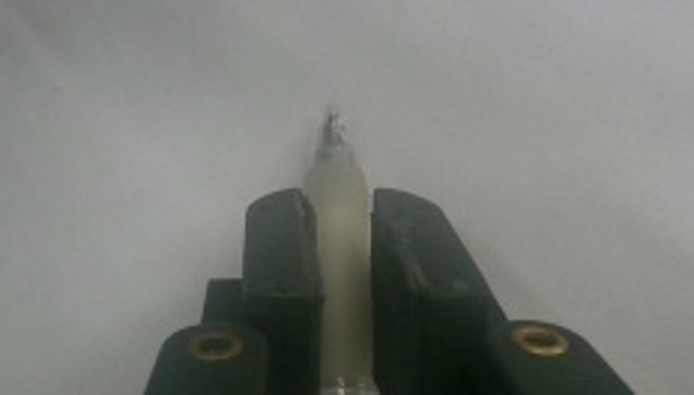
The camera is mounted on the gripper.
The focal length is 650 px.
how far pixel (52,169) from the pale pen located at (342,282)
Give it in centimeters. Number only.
6.5
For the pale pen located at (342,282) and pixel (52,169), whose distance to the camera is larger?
pixel (52,169)
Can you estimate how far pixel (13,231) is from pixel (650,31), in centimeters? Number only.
13.6
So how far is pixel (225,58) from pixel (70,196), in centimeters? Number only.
4.4
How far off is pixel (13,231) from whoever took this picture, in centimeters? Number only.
11.2
